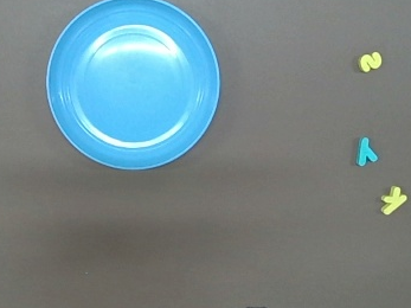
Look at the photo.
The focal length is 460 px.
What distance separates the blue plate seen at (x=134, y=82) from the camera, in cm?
Roughly 53.1 centimetres
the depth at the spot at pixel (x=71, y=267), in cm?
Roughly 56.8 centimetres
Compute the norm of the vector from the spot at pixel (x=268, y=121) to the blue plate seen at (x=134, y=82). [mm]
Roughly 168 millimetres
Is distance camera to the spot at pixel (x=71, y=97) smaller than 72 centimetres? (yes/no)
Yes
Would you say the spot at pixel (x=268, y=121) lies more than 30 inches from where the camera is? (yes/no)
No
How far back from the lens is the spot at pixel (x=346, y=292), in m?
Roughly 0.623 metres
